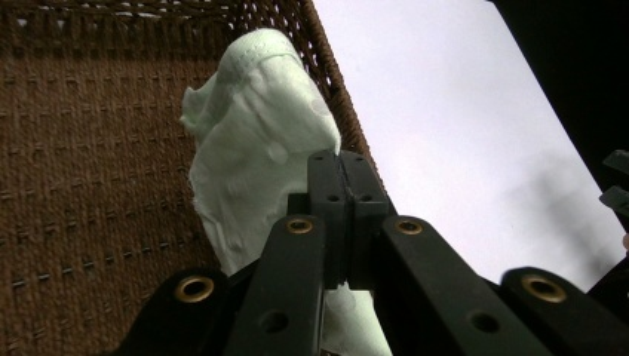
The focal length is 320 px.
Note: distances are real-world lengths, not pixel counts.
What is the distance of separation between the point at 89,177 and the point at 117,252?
0.053 metres

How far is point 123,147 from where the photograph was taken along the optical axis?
22.4 centimetres

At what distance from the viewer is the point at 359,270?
0.285 feet

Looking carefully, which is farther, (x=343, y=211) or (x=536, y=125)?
(x=536, y=125)

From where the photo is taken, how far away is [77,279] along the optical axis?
0.189 m

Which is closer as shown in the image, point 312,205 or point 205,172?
point 312,205

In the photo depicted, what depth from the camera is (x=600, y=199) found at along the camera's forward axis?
371mm

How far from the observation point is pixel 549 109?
57.3 centimetres

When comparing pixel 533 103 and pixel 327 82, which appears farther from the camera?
pixel 533 103

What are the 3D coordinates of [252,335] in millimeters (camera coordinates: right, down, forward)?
(-9, 23, 48)

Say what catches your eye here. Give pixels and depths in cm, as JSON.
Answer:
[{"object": "white cloth", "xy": [255, 140], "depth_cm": 13.4}]

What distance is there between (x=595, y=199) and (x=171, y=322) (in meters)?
0.690

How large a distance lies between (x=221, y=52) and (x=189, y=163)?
11.1cm

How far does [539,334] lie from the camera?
53mm

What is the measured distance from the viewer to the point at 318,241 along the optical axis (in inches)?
2.78

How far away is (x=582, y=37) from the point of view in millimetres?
634

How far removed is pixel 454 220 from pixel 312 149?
11.14 inches

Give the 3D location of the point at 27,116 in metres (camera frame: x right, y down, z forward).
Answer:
(-0.184, -0.040, 0.205)
